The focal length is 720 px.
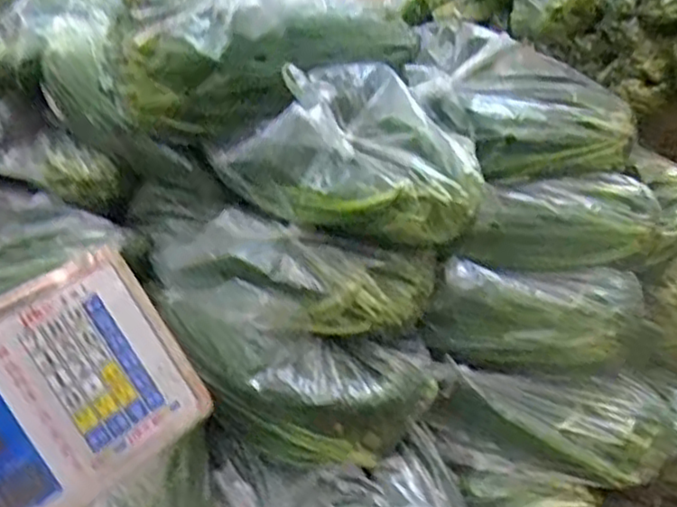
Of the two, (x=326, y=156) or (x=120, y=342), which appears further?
(x=326, y=156)

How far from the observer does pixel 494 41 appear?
108.9cm

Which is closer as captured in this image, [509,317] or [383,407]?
[383,407]

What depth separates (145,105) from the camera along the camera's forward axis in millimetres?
941

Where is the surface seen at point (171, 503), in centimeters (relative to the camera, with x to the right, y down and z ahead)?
(-17.7, 26.5, 76.3)

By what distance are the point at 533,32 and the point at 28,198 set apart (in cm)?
84.0

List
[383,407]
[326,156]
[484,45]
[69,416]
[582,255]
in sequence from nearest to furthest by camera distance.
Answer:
[69,416]
[383,407]
[326,156]
[582,255]
[484,45]

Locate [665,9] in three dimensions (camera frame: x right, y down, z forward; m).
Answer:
(0.510, -0.381, 1.125)

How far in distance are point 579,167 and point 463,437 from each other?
401 millimetres

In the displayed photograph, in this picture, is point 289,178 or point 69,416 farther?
point 289,178

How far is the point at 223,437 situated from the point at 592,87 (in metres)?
0.723

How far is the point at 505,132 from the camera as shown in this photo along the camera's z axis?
97.6 centimetres

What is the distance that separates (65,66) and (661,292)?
909 millimetres

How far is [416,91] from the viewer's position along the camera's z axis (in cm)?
101.6

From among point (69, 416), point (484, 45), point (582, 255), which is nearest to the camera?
point (69, 416)

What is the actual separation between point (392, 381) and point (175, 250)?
0.347 m

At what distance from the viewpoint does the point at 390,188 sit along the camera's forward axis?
2.780 ft

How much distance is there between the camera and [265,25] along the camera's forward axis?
0.934 metres

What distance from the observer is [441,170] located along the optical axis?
86.3 cm

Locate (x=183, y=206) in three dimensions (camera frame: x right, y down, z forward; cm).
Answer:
(-20.9, -6.4, 97.6)

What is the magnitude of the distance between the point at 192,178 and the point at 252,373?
1.050ft

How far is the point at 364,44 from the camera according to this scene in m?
1.024

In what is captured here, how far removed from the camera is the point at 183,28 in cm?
87.8
